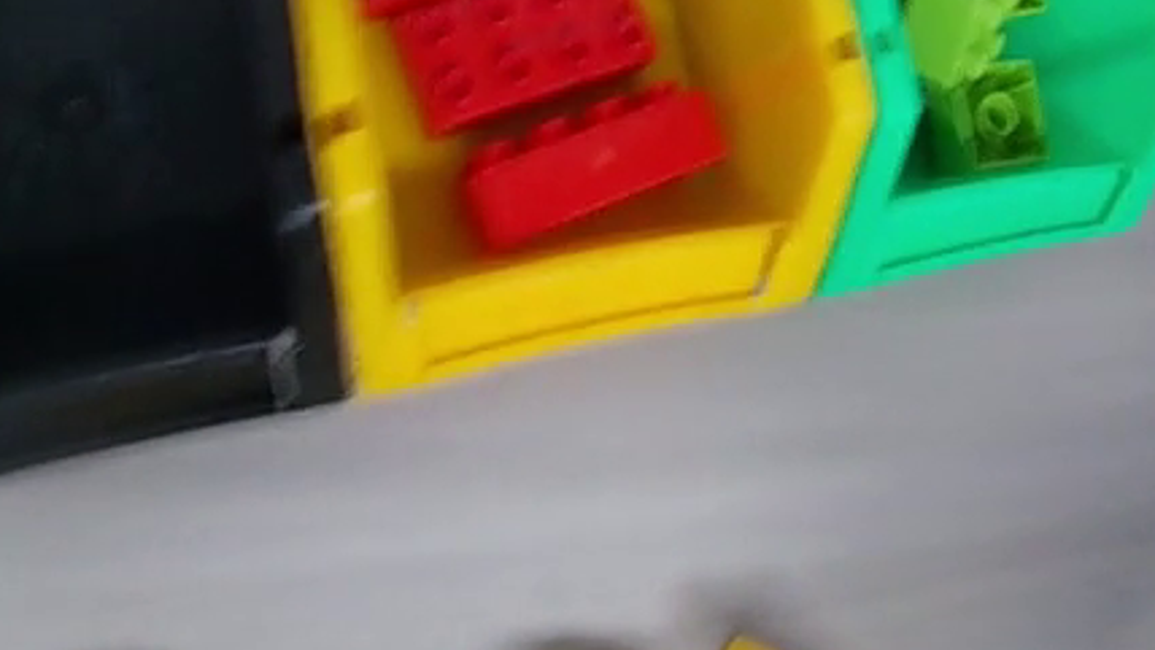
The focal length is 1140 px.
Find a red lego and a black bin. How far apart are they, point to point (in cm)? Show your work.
Red lego: at (611, 152), depth ≈ 27.6 cm
Black bin: at (49, 203), depth ≈ 26.2 cm
Gap across the image ≈ 14.5 cm
Depth gap = 27.6 − 26.2 = 1.4 cm
Total distance = √(gap across the image² + depth gap²) = √(14.5² + 1.4²) = 14.6 cm
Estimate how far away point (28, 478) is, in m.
0.264
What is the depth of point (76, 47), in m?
0.263
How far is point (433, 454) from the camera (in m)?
0.299
